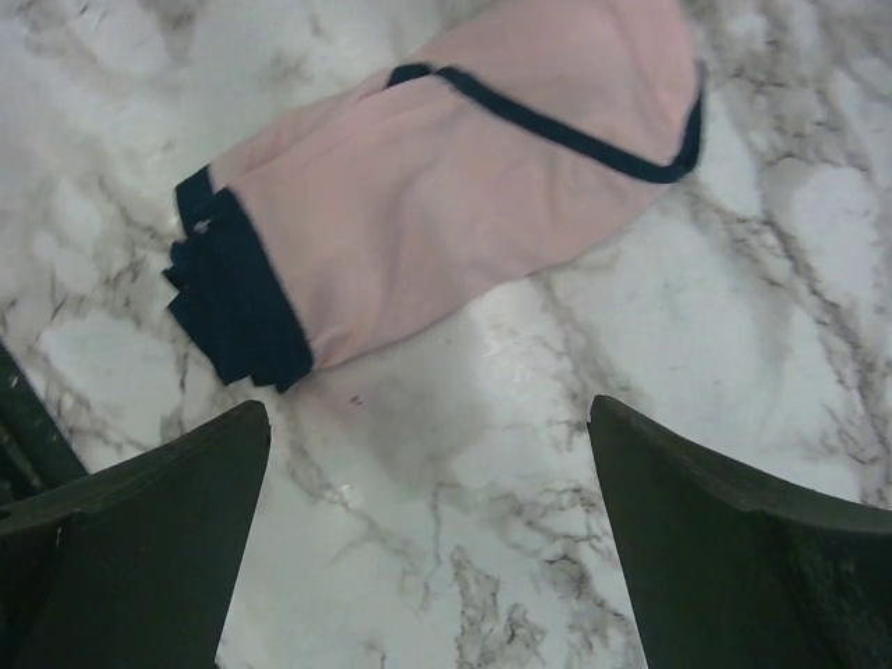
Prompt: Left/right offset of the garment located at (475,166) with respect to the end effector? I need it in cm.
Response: 1.7 right

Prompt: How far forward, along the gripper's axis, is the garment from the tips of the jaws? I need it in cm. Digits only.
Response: 9.8

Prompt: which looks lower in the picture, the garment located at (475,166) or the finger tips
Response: the finger tips

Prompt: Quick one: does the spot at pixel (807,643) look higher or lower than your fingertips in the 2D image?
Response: lower

